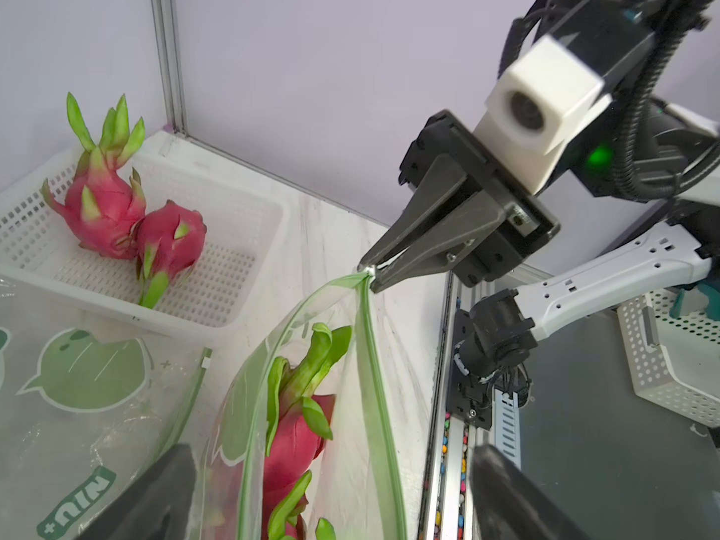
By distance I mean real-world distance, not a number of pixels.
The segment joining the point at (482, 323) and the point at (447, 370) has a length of 0.12 m.
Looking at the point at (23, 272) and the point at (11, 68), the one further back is the point at (11, 68).
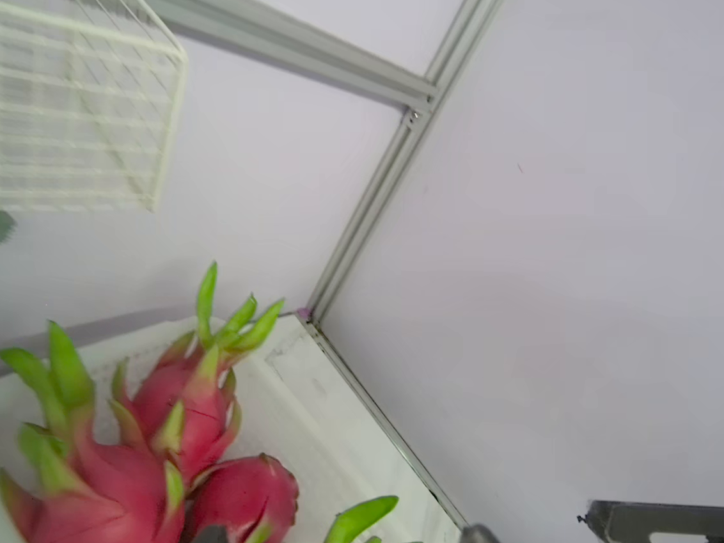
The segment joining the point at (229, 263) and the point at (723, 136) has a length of 0.56 m.
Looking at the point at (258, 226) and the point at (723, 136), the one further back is the point at (258, 226).
